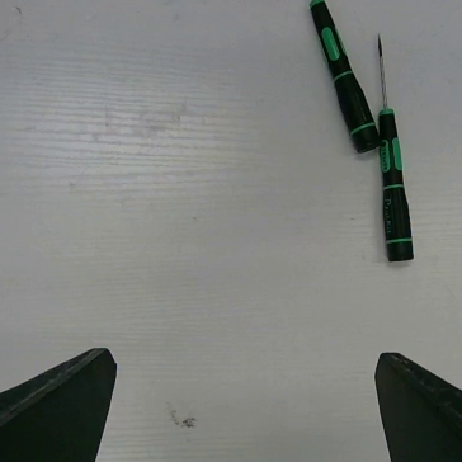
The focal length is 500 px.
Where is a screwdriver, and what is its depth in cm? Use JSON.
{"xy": [396, 207], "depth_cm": 31.5}
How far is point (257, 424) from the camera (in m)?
0.32
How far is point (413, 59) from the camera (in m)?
0.32
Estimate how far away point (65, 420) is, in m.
0.12
